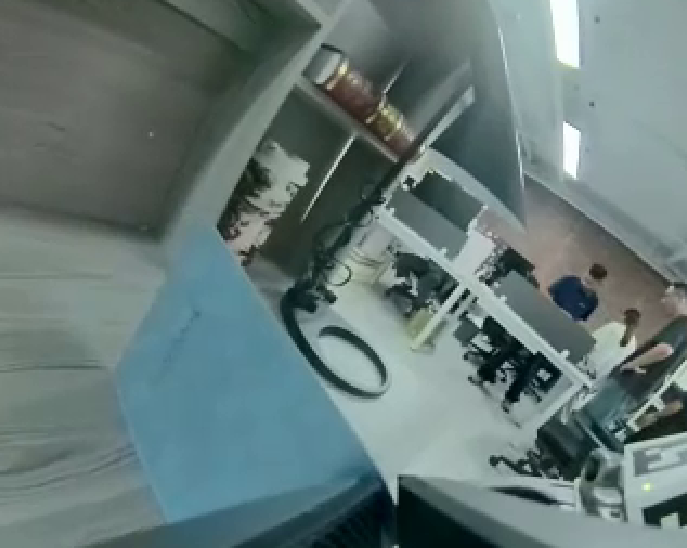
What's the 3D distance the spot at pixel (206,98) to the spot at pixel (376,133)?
roughly 224 mm
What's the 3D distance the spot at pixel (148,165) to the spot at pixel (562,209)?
roughly 5115 mm
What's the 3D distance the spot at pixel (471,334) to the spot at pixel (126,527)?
roughly 3648 mm
